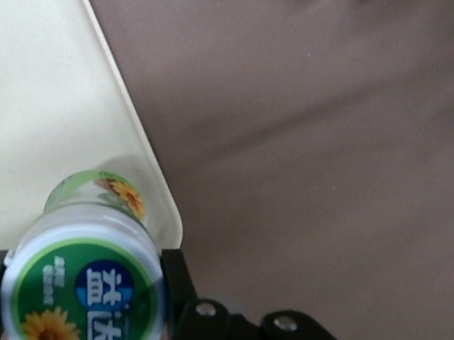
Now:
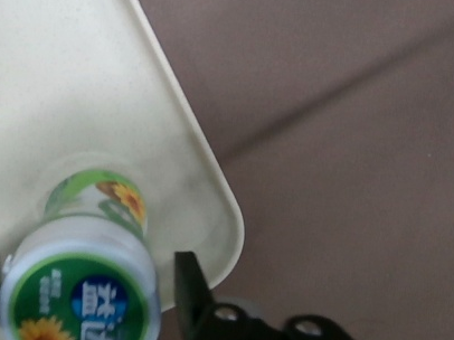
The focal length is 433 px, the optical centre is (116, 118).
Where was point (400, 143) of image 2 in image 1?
[312, 176]
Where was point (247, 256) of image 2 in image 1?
[187, 252]
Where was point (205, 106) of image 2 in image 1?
[161, 136]
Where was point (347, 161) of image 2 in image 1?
[268, 186]
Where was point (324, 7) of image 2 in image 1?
[258, 68]
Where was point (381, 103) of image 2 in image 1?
[298, 144]
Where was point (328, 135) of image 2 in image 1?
[255, 166]
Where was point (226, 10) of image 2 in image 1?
[182, 65]
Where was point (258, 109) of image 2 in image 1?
[202, 141]
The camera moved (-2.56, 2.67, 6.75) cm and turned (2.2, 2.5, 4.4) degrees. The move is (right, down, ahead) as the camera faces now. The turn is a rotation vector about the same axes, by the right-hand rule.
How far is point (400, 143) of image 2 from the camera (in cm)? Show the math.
Match in image 1: (312, 176)
Lens distortion: small
With the camera's turn undone = (312, 176) rotated by (-2.2, -2.5, -4.4) degrees = (295, 177)
Shift in x = 295 - 400 = -105 px
Pixels from centre = 295 - 116 = 179 px
Depth = (focal length · move right - pixels from centre · move ahead) / shift = (433 · (-2.56) - 179 · 6.75) / (-105) = (-1108.48 - 1208.25) / (-105) = -2316.73 / (-105) = 22.1 cm
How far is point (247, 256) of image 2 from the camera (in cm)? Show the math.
Match in image 1: (187, 252)
Lens distortion: small
With the camera's turn undone = (187, 252) rotated by (-2.2, -2.5, -4.4) degrees = (179, 264)
Shift in x = 179 - 247 = -68 px
Pixels from centre = 179 - 116 = 63 px
Depth = (focal length · move right - pixels from centre · move ahead) / shift = (433 · (-2.56) - 63 · 6.75) / (-68) = (-1108.48 - 425.25) / (-68) = -1533.73 / (-68) = 22.6 cm
